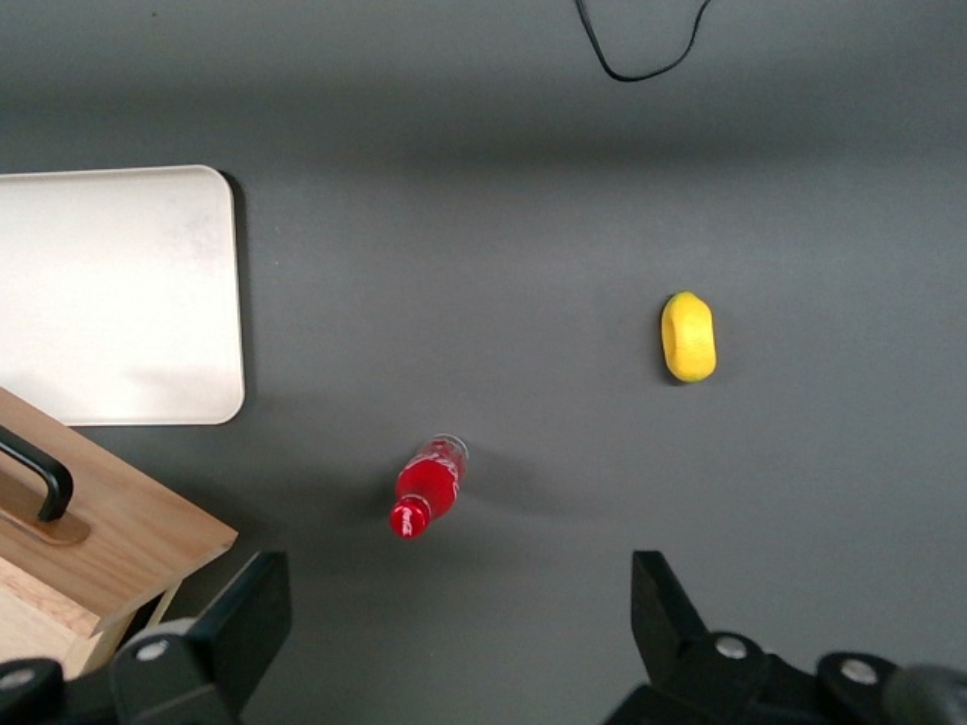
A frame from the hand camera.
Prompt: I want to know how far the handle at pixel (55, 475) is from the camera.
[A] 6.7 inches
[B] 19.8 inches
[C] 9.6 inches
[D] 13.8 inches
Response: D

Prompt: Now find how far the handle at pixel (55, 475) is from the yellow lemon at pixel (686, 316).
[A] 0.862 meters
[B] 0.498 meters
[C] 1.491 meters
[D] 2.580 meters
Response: B

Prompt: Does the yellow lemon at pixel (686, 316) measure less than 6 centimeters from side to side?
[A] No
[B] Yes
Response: B

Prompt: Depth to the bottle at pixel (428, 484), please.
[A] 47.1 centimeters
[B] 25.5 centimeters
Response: A

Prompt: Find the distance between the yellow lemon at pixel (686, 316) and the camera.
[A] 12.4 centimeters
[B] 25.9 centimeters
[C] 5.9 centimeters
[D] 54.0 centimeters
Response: D

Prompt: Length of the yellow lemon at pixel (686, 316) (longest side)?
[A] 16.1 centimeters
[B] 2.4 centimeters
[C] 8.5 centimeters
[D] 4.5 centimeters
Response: C

